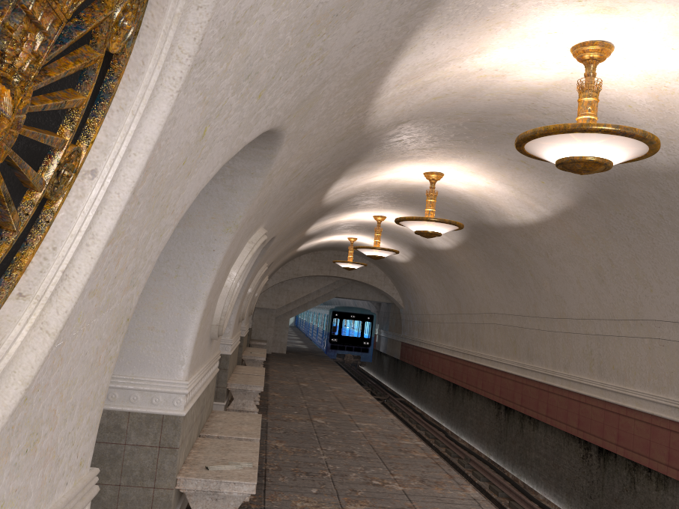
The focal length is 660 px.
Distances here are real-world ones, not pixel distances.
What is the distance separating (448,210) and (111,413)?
825 cm

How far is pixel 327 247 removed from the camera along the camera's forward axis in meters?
22.5

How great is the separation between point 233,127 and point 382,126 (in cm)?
383

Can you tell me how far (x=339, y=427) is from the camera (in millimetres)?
10844

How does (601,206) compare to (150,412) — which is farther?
(601,206)

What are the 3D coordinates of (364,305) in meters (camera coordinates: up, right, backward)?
(-2.62, 1.30, -33.94)

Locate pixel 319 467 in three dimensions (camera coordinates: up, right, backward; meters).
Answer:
(-2.54, -0.24, -7.95)

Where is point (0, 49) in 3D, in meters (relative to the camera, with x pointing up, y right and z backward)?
(0.25, -0.41, -0.81)

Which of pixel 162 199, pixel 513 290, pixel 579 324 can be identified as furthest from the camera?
pixel 513 290

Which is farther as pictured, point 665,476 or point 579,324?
point 579,324

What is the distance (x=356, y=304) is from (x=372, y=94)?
32455 mm

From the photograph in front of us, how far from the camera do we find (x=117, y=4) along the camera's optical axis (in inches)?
42.6

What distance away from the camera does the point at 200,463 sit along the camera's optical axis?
5.53 m

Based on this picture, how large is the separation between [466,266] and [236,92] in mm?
12940

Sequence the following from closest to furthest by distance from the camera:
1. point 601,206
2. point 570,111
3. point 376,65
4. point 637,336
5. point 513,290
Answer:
point 376,65 < point 570,111 < point 601,206 < point 637,336 < point 513,290

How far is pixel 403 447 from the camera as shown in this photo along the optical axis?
970cm

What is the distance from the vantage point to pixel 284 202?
686 cm

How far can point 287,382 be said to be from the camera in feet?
53.9

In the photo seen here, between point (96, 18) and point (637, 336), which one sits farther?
point (637, 336)

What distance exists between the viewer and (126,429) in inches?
197

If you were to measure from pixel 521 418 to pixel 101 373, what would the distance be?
12.0 meters

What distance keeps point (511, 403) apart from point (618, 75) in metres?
9.24

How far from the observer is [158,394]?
16.5 feet
